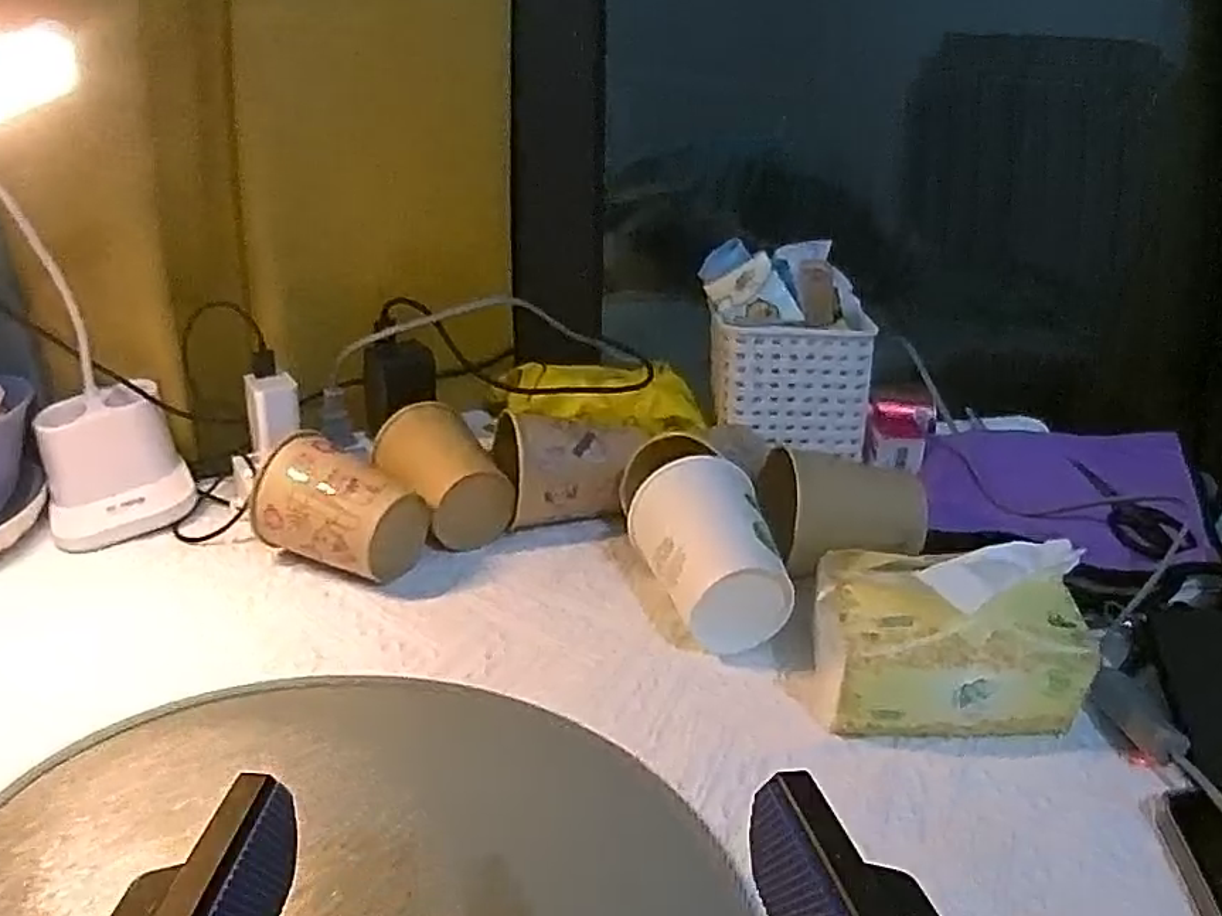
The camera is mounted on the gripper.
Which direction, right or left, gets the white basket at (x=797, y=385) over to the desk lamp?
left
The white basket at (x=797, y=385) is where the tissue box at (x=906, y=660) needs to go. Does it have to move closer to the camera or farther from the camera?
farther
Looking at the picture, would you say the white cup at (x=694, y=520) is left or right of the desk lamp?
right
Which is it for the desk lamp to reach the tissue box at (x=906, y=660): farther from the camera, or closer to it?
closer
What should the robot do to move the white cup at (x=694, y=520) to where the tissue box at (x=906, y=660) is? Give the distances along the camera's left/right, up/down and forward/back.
right: 7.5 cm; down: 6.0 cm; back: 8.3 cm
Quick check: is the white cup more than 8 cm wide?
no
